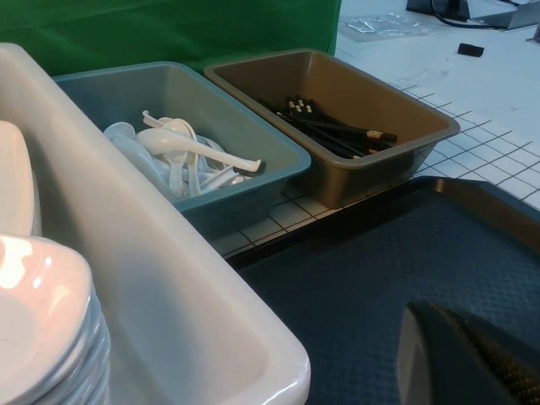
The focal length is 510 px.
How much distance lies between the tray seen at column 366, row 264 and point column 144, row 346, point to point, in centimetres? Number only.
25.7
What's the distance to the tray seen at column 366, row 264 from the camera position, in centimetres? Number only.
55.2
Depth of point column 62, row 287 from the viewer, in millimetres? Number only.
286
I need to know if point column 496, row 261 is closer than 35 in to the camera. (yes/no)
Yes
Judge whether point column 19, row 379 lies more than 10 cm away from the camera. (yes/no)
Yes
